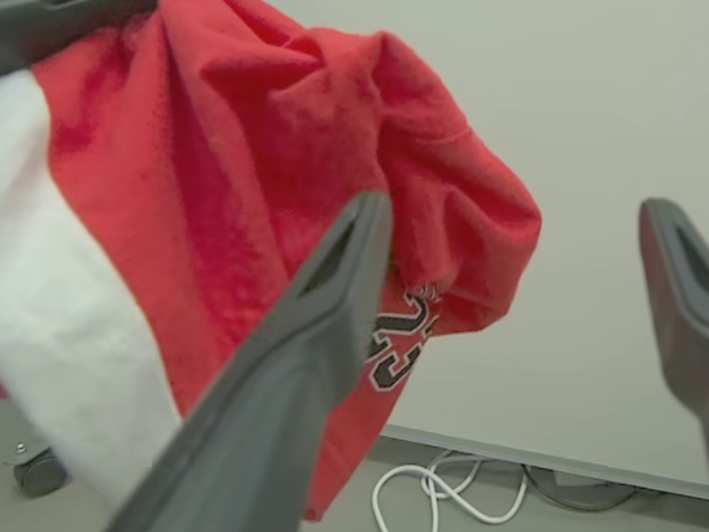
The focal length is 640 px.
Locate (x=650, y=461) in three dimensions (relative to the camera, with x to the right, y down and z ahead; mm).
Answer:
(363, 249, 765)

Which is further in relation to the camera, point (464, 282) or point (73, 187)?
point (464, 282)

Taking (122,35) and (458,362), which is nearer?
(122,35)

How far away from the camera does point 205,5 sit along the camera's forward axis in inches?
6.64

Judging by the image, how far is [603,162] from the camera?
0.660 m

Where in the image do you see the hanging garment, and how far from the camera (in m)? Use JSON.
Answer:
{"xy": [240, 148], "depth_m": 0.157}

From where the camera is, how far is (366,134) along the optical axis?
0.499ft

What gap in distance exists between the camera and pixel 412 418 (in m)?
0.902

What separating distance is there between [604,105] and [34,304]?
616mm

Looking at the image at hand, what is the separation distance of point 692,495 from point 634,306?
0.265m

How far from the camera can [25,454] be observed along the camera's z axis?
0.967 m

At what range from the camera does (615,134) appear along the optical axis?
0.642 meters

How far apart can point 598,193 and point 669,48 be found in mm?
178

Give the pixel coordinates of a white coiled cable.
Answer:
(433, 505)

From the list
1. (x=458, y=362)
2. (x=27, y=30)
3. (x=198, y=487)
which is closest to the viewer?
(x=198, y=487)

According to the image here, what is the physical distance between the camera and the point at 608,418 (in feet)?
2.527

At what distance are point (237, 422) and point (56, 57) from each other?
5.44 inches

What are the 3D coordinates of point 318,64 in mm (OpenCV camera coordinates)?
(-9, -47, 149)

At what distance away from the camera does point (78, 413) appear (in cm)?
14.6
